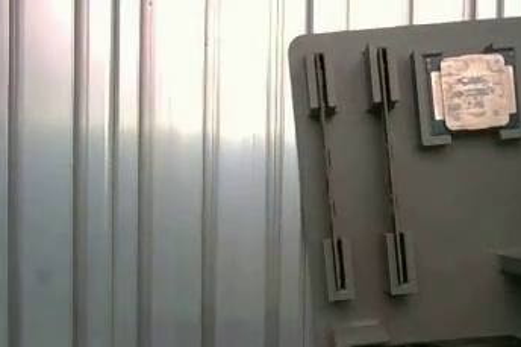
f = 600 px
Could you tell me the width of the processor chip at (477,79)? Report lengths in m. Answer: I'd estimate 0.044 m.
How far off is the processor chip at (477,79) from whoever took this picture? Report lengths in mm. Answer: Maybe 349 mm.
